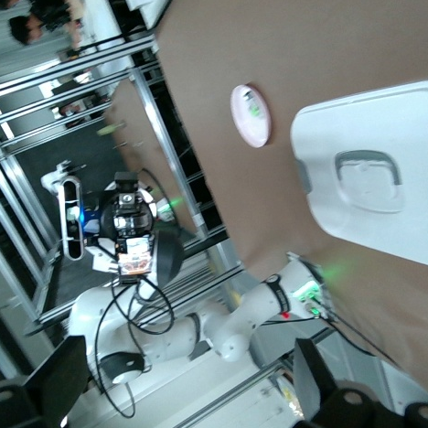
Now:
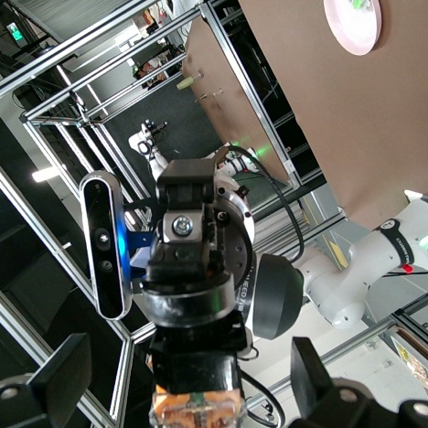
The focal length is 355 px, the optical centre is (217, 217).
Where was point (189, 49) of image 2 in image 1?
[114, 101]
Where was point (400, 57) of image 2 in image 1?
[282, 154]
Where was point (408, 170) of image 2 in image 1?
[288, 236]
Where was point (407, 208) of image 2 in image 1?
[287, 265]
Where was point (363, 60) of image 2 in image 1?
[258, 150]
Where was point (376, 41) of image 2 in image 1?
[267, 140]
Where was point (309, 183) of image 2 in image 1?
[214, 236]
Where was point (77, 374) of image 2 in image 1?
on the gripper
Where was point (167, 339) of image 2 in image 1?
moved
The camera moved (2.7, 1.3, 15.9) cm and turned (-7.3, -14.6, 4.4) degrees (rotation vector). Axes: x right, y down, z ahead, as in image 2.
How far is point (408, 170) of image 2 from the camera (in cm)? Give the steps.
In image 1: (288, 236)
Lens distortion: small
With the camera's turn undone = (288, 236) rotated by (7.3, 14.6, -4.4) degrees = (389, 180)
Shift in x = 389 - 408 = -19 px
Pixels from centre = 389 - 217 = 172 px
Depth = (focal length * move right - pixels from centre * move ahead) / shift = (355 * 2.7 - 172 * 15.9) / (-19) = (958.5 - 2734.8) / (-19) = -1776.3 / (-19) = 93.5 cm
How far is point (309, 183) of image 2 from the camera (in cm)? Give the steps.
In image 1: (214, 236)
Lens distortion: small
With the camera's turn undone = (214, 236) rotated by (7.3, 14.6, -4.4) degrees = (306, 187)
Shift in y = 187 - 183 = 4 px, too small to triangulate
Depth by eye ≈ 219.0 cm
